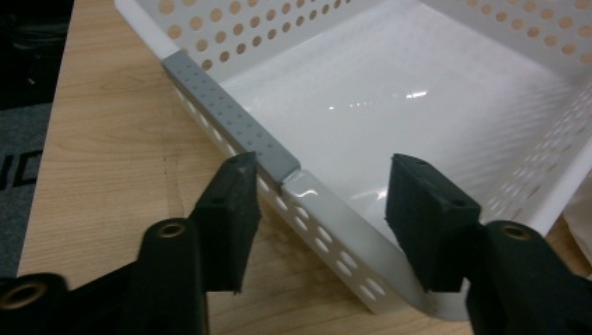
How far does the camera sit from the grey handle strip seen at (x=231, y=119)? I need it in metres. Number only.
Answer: 0.119
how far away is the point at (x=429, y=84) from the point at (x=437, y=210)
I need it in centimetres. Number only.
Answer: 19.9
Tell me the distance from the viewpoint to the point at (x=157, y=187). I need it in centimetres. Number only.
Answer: 19.0
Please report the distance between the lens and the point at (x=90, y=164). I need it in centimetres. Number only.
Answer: 19.8
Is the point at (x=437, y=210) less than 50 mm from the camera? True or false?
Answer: False.
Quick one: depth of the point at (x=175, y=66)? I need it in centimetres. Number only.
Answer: 14.1
